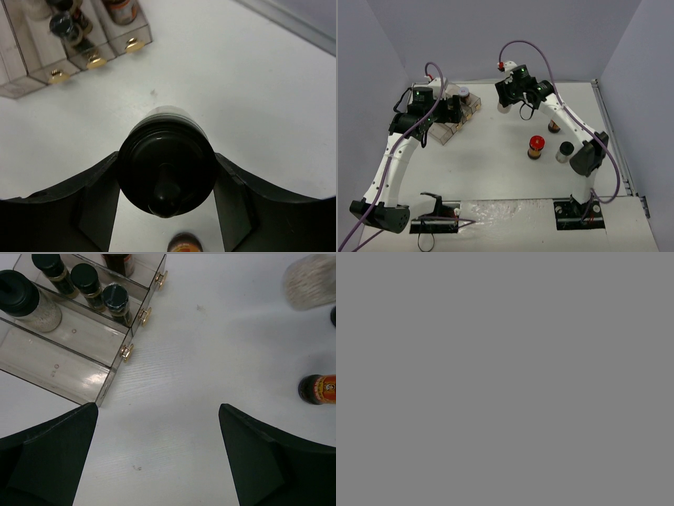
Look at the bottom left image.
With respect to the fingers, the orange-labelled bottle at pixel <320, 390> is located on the right.
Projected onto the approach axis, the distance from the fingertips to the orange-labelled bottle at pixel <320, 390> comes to 162 mm.
